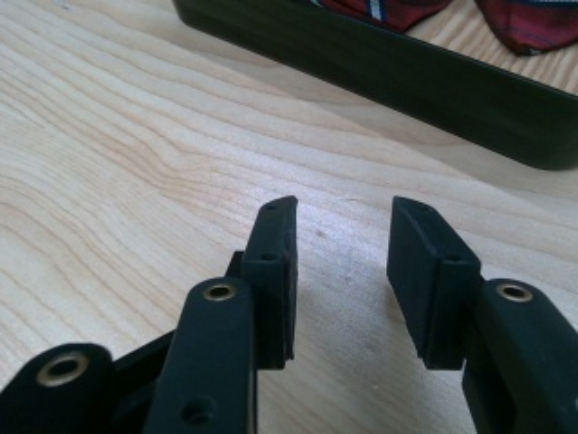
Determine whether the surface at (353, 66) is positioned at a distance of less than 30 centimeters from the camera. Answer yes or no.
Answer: Yes.
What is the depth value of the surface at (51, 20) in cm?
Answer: 21.0 centimeters.
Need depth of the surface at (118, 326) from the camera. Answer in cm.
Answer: 11.7 centimeters.
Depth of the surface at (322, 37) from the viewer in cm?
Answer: 14.1 centimeters.
